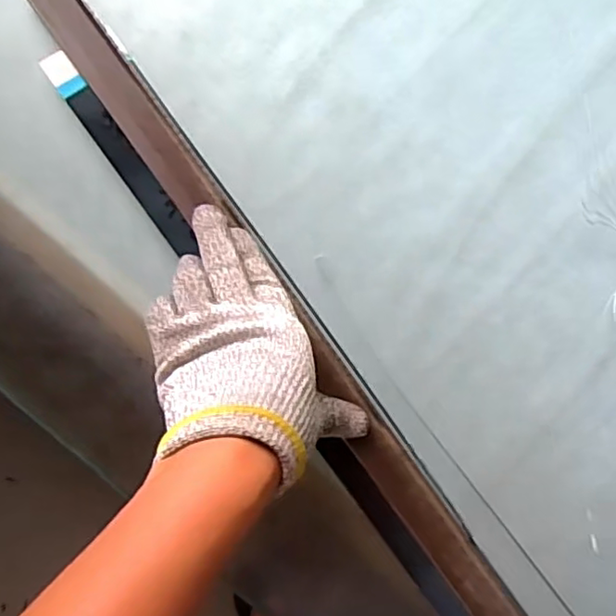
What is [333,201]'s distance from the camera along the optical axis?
41.1 centimetres

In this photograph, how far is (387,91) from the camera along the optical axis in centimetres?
42.2

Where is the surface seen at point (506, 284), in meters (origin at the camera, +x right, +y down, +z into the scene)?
(0.133, -0.013, 0.403)

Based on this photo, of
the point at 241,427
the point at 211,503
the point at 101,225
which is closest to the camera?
the point at 211,503

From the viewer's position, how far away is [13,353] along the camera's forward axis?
39.4 centimetres

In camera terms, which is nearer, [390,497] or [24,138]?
[390,497]

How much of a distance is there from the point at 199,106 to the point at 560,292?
0.258m

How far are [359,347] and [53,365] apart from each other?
0.606ft

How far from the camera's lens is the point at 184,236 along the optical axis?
406mm

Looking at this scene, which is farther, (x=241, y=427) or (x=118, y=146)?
(x=118, y=146)

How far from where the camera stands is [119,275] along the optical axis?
408mm

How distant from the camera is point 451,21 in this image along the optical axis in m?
0.430

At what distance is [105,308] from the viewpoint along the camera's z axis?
0.405 m

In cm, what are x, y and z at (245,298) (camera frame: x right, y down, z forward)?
(-3.2, -0.2, 35.1)

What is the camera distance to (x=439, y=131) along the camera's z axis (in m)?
0.420

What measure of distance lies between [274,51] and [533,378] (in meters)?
0.267

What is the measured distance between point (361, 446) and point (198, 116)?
228 mm

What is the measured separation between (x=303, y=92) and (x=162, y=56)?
8.6 cm

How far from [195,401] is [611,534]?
0.282m

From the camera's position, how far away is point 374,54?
0.426 m

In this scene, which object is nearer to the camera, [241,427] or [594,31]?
[241,427]

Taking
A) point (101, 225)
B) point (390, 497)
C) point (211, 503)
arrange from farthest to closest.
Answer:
point (101, 225)
point (390, 497)
point (211, 503)

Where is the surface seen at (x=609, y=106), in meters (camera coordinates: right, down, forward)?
(0.205, -0.133, 0.416)
